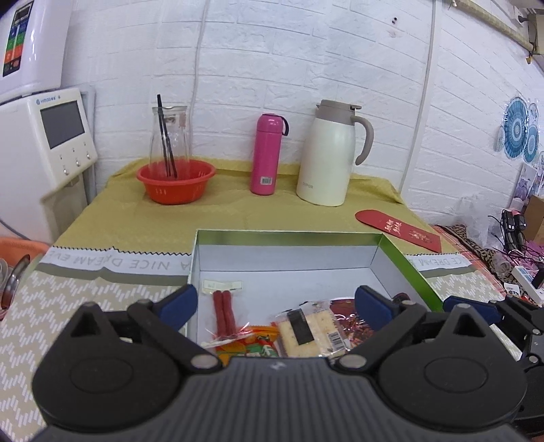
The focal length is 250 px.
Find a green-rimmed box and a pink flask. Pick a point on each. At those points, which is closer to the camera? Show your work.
Green-rimmed box: pixel (282, 269), depth ≈ 36.1 cm
Pink flask: pixel (269, 135), depth ≈ 55.8 cm
Depths: 36.1 < 55.8
Answer: green-rimmed box
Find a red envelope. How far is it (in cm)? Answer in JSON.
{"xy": [374, 218], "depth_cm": 58.0}
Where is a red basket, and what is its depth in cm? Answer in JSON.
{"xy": [176, 190], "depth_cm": 48.0}
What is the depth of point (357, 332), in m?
0.25
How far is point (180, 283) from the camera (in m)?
0.31
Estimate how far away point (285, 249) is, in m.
0.34
